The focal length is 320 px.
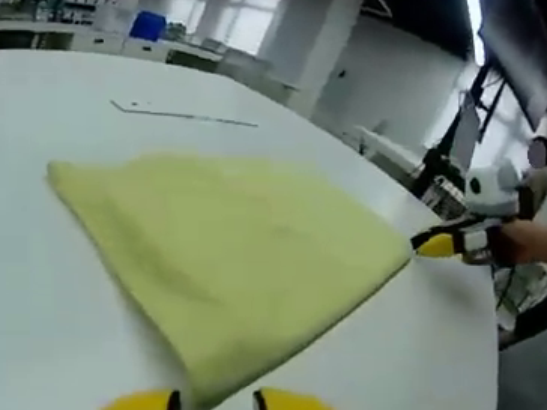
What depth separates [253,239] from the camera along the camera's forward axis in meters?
0.249

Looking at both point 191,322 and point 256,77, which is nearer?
point 191,322

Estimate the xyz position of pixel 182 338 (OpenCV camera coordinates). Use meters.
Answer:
(-0.044, 0.065, 0.141)

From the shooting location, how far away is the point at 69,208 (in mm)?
185

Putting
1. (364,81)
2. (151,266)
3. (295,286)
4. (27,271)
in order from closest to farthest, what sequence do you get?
(27,271)
(151,266)
(295,286)
(364,81)

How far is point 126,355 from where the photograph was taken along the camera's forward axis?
12.0 cm

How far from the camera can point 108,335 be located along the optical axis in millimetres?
124

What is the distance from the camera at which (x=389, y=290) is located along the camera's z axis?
29.5cm

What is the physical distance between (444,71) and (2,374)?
555.2 cm

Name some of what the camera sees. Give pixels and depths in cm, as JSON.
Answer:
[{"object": "yellow garment", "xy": [236, 251], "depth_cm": 22.5}]

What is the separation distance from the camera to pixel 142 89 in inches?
21.78

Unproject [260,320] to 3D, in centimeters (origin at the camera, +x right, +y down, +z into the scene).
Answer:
(-0.6, 6.8, 17.8)

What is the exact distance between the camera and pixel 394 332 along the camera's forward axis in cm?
23.7

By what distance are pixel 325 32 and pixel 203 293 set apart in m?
4.618

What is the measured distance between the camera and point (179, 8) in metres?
5.611

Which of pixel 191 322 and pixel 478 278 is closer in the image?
pixel 191 322

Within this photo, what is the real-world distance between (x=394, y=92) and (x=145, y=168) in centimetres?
523.1

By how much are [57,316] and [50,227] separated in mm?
70
